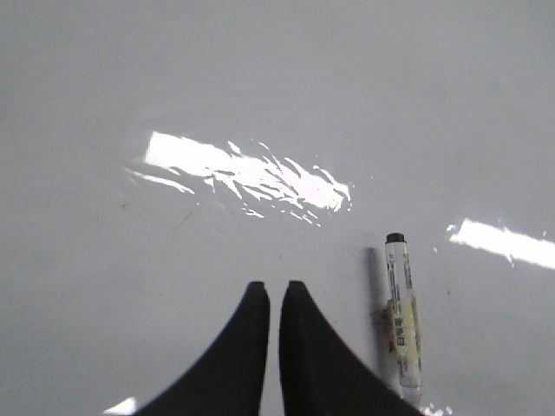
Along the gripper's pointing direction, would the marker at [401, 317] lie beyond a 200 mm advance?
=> Nope
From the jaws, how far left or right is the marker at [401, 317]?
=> 9 cm to the right
